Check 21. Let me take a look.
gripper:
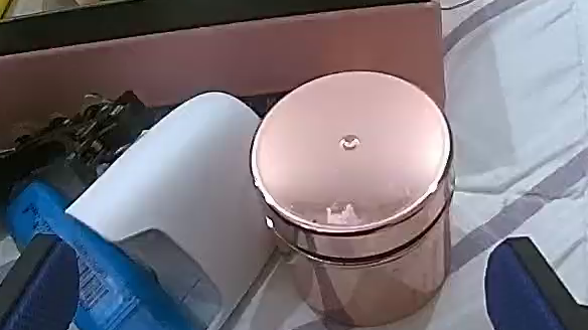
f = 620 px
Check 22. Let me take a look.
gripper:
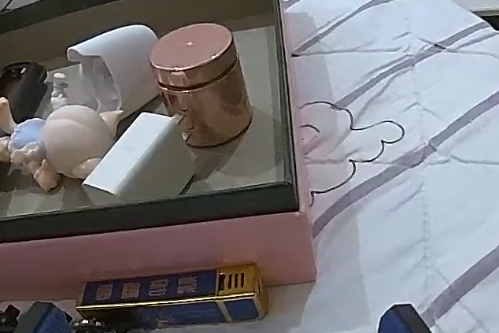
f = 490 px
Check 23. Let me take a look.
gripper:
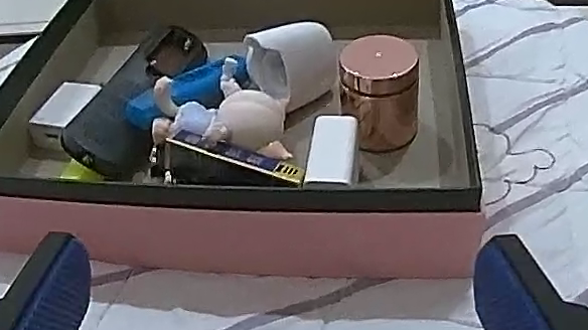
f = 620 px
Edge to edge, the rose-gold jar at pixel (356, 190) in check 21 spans 4.0 cm.
